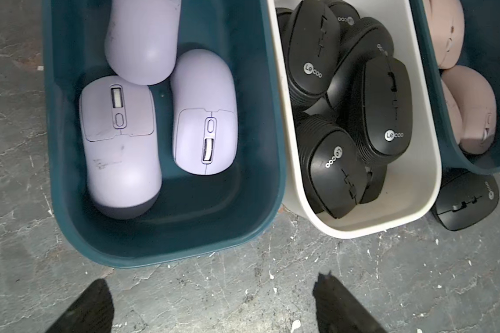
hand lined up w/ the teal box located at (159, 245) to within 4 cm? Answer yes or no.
no
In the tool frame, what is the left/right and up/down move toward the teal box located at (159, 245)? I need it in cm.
left 4.1 cm, down 7.8 cm
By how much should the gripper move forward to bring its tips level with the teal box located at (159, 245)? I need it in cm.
~9.5 cm
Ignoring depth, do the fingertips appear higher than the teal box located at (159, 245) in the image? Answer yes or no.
no
